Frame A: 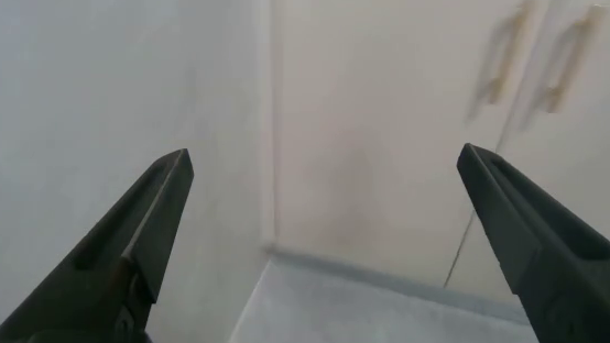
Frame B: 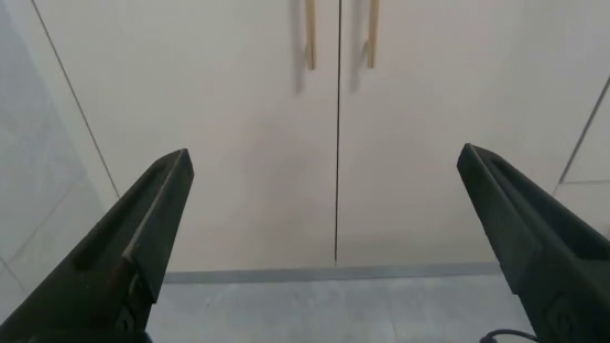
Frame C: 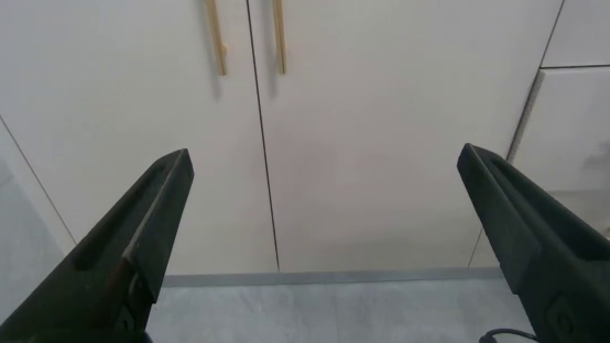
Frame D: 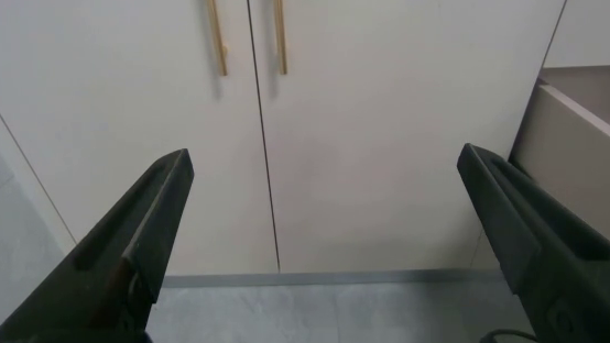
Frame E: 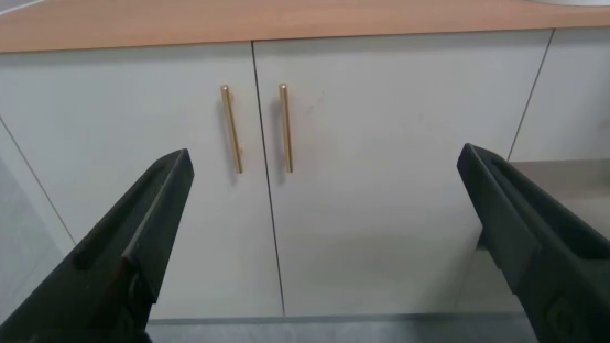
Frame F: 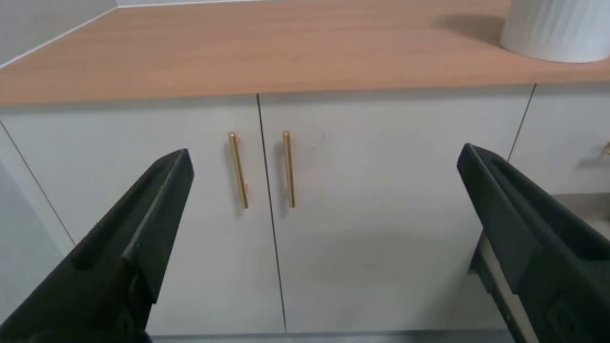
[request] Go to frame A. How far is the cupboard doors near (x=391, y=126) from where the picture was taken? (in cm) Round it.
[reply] around 62 centimeters
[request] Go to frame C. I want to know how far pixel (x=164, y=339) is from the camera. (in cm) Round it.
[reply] around 75 centimeters
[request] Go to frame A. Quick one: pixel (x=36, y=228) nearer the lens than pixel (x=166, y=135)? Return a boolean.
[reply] true
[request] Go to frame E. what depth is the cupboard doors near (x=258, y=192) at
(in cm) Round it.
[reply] around 62 centimeters
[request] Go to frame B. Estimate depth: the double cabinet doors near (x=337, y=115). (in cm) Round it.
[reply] around 55 centimeters
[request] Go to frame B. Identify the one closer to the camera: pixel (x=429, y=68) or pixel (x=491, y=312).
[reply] pixel (x=429, y=68)
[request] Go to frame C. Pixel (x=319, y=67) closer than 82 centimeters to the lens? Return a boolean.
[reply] true
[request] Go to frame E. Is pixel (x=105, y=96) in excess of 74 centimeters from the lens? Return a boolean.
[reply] false
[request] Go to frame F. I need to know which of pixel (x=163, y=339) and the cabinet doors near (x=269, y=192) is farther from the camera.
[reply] pixel (x=163, y=339)
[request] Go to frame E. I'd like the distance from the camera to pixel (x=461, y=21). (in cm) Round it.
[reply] around 45 centimeters
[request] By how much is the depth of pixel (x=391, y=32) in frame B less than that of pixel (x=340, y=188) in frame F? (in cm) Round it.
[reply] 13 centimeters
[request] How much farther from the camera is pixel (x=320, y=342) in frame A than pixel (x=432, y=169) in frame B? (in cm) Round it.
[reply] 17 centimeters
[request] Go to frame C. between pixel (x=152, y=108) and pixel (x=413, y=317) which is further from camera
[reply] pixel (x=413, y=317)
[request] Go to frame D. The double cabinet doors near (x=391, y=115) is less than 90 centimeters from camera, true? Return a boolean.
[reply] true
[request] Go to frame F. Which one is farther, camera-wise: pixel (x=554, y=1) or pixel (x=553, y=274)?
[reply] pixel (x=554, y=1)
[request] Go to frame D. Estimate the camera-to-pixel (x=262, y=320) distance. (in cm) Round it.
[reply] around 78 centimeters
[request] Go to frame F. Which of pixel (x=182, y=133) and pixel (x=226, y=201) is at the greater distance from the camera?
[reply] pixel (x=226, y=201)
